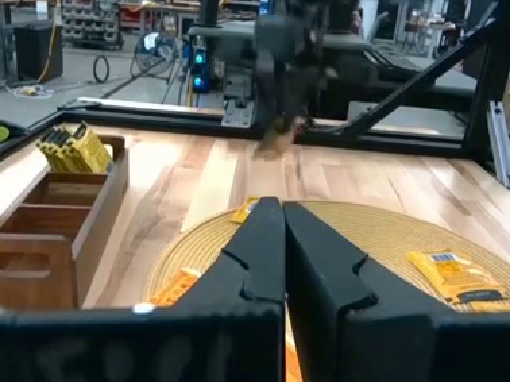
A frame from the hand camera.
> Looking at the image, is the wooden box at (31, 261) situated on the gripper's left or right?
Left.
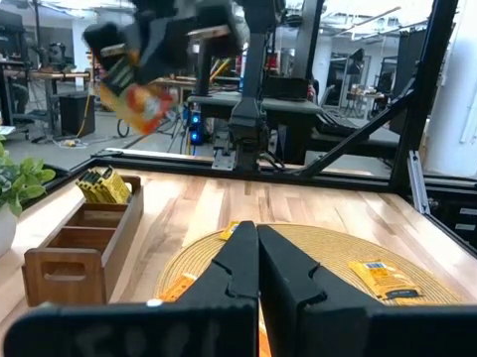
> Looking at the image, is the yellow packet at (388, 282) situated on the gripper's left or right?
Right.
